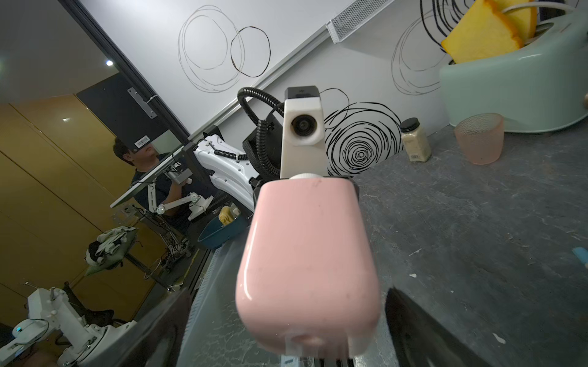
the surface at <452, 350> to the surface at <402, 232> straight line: 41.3 cm
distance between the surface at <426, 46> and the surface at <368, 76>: 16.3 cm
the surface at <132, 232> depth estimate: 226.1 cm
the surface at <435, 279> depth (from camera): 33.1 cm
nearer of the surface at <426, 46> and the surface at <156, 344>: The surface at <156, 344>
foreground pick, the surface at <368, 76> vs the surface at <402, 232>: The surface at <402, 232>
